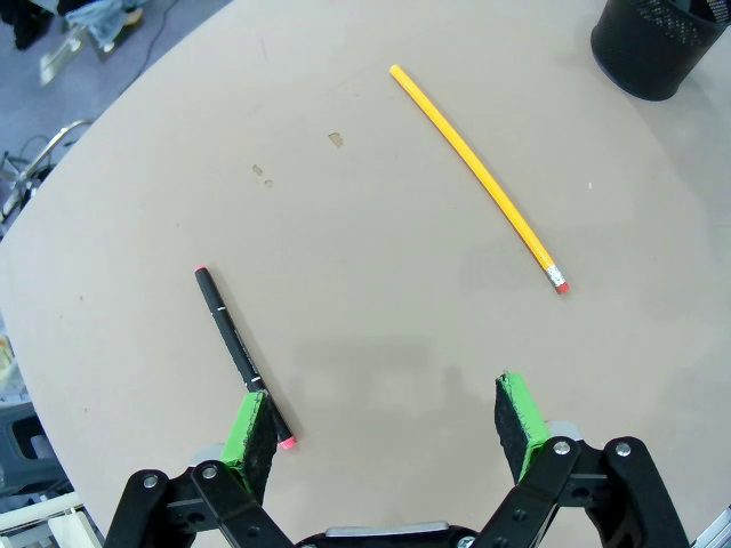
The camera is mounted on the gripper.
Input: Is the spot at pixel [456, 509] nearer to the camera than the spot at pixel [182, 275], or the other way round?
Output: The spot at pixel [456, 509]
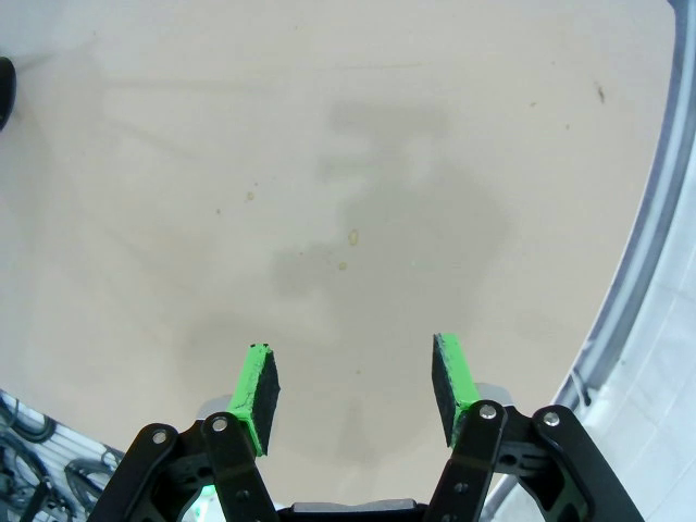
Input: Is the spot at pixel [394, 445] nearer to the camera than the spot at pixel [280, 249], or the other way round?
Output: The spot at pixel [280, 249]
